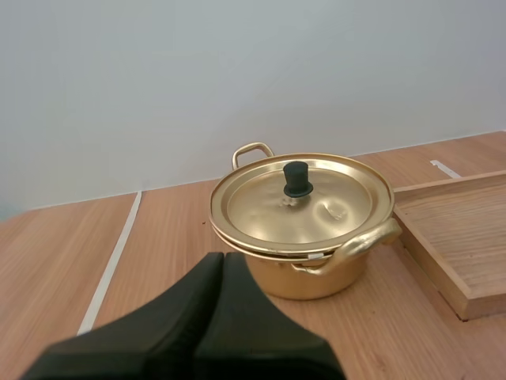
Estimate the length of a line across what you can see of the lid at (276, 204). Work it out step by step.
Actual span ~ 16.3 cm
Endpoints: (210, 204), (393, 204)
Span in the image = 393 - 210 = 183 px
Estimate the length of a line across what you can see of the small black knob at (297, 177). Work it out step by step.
Actual span ~ 3.2 cm
Endpoints: (297, 161), (298, 196)
Span in the image = sqrt((298 - 297)**2 + (196 - 161)**2) = 35 px
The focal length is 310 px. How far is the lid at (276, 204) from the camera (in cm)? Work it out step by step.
Depth = focal length * actual span / span in the image = 310 * 16.3 / 183 = 27.6 cm
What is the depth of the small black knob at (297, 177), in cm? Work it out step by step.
Depth = focal length * actual span / span in the image = 310 * 3.2 / 35 = 28.3 cm
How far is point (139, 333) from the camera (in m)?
0.060
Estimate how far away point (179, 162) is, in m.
0.478
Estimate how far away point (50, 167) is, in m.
0.457
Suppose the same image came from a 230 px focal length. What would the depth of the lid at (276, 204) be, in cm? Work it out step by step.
Depth = focal length * actual span / span in the image = 230 * 16.3 / 183 = 20.5 cm
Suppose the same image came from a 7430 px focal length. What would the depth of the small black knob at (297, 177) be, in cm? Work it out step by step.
Depth = focal length * actual span / span in the image = 7430 * 3.2 / 35 = 679.3 cm
